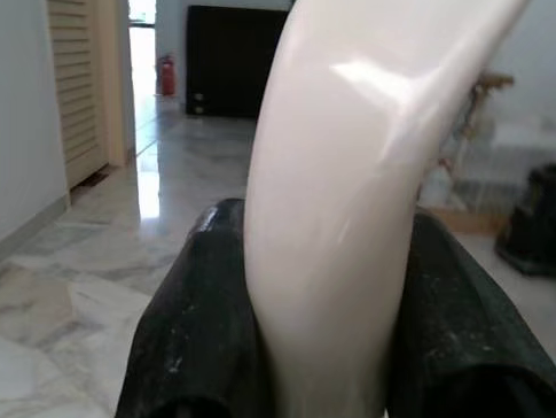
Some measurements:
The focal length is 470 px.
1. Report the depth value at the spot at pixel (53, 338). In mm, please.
Roughly 1188 millimetres
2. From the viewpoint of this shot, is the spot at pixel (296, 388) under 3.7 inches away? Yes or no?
Yes
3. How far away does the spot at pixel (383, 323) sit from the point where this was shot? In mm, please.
Roughly 60 millimetres
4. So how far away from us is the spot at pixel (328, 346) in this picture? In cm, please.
Roughly 5.9 centimetres
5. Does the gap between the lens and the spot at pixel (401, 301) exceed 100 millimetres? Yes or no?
No
